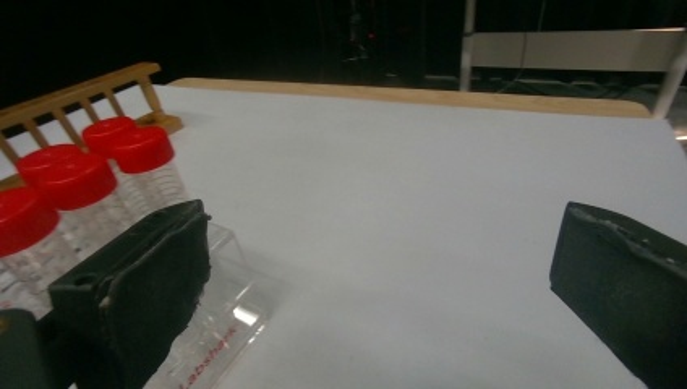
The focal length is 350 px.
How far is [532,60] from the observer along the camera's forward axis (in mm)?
1507

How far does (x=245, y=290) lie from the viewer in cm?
18.6

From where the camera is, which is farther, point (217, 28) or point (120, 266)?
point (217, 28)

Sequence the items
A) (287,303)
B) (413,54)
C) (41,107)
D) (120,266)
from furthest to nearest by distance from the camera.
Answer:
(413,54) > (41,107) > (287,303) > (120,266)

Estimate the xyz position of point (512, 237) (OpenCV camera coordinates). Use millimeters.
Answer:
(114, 29, 236)

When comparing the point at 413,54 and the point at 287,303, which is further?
the point at 413,54

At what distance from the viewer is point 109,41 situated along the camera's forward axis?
4.000ft

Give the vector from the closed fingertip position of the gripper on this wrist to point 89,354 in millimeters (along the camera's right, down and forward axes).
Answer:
(-51, 20, -55)

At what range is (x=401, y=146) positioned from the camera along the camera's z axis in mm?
355

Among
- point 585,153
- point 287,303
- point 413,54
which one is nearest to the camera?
point 287,303

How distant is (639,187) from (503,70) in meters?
1.97

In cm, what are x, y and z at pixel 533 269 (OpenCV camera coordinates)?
(11.6, 4.6, 21.3)

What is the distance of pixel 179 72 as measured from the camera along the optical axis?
1507 mm

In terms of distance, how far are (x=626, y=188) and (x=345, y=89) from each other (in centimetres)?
40.4

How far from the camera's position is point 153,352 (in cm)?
6.6

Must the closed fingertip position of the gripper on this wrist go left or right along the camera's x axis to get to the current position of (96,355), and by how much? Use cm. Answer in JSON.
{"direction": "left", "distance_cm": 5.0}

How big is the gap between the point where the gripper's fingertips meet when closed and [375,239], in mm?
144

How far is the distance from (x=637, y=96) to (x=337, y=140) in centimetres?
192.3

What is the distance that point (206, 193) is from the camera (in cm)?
33.2

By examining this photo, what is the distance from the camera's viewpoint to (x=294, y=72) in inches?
64.83

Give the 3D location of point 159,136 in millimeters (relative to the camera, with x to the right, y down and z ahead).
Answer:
(-70, -22, 134)

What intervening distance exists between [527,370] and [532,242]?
91mm

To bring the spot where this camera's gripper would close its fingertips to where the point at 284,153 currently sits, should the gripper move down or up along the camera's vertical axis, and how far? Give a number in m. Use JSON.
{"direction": "up", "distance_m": 0.050}

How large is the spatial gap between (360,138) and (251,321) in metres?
0.24

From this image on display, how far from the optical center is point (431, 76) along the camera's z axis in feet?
7.27

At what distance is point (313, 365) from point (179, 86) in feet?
2.21

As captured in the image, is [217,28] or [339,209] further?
[217,28]
